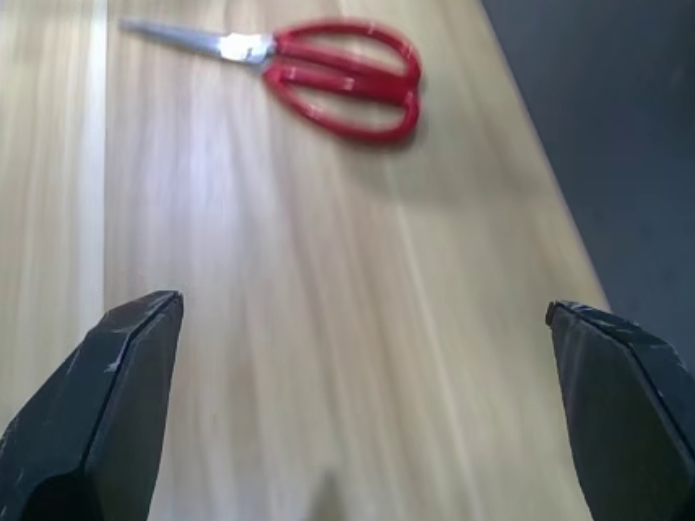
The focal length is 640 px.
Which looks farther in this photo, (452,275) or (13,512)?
(452,275)

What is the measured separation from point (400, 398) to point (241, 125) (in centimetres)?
15.4

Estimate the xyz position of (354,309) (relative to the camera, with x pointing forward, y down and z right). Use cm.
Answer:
(27.9, 2.1, 0.3)

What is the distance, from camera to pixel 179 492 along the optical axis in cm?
21.8

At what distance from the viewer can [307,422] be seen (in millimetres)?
245

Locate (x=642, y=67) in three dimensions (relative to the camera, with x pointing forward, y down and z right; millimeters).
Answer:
(300, -87, 133)

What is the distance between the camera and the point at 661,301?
0.950 feet

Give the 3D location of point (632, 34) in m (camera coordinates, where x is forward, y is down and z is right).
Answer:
(0.305, -0.104, 0.131)

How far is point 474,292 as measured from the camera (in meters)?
0.30

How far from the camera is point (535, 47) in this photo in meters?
0.38

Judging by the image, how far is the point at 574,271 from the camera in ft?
1.07

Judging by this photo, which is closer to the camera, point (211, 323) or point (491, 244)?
point (211, 323)

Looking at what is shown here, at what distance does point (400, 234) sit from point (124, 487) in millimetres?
231

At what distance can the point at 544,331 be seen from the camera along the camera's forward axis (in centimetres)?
30.0

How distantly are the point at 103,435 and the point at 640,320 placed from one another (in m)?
0.27

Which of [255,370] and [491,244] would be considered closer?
[255,370]

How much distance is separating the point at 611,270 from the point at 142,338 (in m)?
0.27

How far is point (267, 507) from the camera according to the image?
0.734ft

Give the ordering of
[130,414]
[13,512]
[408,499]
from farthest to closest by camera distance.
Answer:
[408,499] > [130,414] > [13,512]

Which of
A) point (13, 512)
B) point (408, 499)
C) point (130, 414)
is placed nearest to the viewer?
point (13, 512)

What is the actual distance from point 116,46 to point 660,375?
309 millimetres

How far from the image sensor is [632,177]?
12.02 inches

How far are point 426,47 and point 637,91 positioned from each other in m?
0.13
